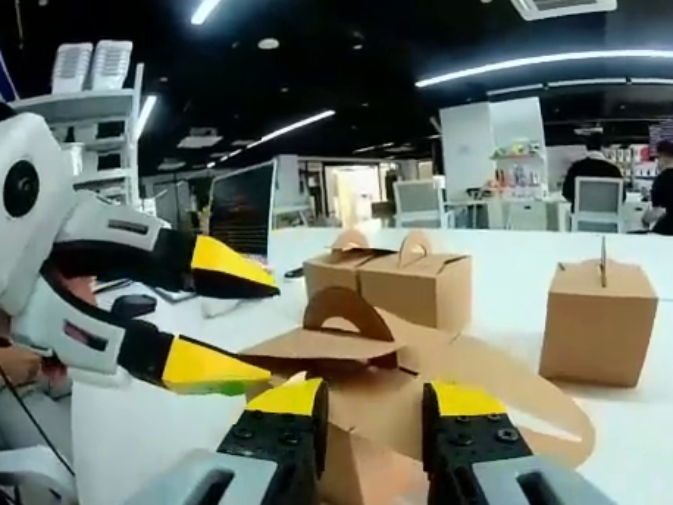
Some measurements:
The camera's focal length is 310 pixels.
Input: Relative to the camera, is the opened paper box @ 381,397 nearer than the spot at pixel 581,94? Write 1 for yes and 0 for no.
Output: 1
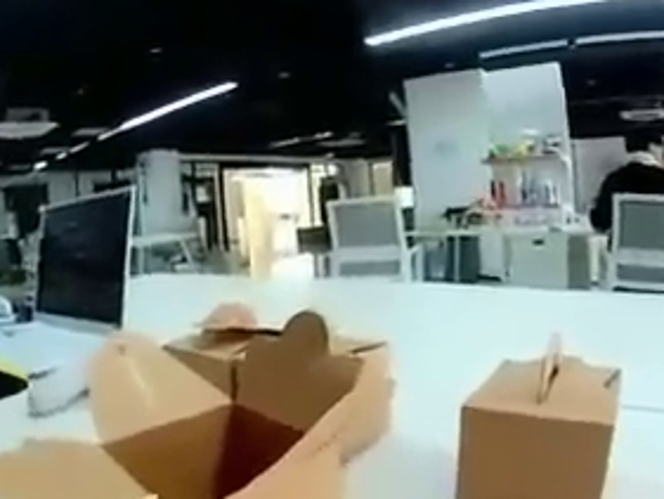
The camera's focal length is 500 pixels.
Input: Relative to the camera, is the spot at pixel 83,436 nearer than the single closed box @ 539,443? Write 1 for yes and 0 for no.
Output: 0
